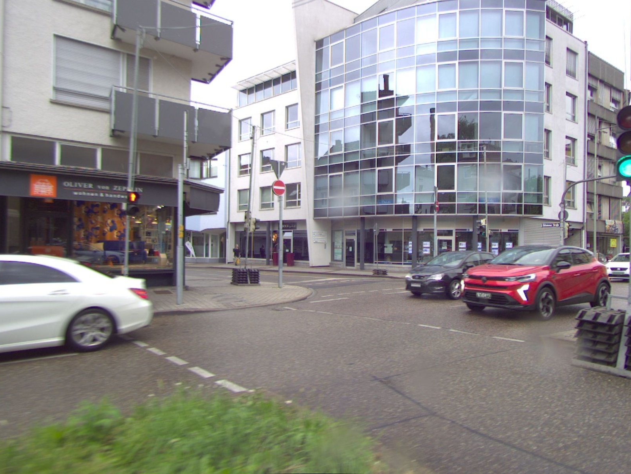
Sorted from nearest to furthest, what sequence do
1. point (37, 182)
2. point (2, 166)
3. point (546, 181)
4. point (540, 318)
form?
point (540, 318)
point (2, 166)
point (37, 182)
point (546, 181)

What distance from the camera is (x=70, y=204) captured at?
37.4 feet

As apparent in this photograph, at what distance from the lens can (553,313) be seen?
8.32 m

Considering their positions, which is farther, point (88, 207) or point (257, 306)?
point (88, 207)

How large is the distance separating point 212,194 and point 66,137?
170 inches

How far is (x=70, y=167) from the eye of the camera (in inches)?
366

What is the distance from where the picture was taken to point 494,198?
23.7 meters

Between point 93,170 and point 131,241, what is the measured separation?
17.7ft

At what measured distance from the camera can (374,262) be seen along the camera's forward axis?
2667cm

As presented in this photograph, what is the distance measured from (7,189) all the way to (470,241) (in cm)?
2254

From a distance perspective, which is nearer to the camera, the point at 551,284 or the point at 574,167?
the point at 551,284

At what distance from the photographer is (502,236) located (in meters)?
30.6

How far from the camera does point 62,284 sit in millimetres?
5505

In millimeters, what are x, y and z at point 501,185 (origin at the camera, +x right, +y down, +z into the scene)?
(12327, -3295, 25792)

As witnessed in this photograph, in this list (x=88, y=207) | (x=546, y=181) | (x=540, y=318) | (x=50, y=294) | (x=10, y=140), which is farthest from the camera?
(x=546, y=181)

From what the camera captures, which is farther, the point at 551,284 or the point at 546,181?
the point at 546,181

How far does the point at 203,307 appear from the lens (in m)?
10.0

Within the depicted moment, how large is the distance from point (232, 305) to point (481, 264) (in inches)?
251

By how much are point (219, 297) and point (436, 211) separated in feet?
54.6

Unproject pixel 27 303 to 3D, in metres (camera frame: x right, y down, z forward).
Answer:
(-3.83, 0.85, 5.18)

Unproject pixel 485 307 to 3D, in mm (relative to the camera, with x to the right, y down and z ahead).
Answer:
(3893, 1547, 8849)

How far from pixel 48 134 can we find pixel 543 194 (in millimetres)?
27692

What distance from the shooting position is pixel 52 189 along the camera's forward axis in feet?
30.3
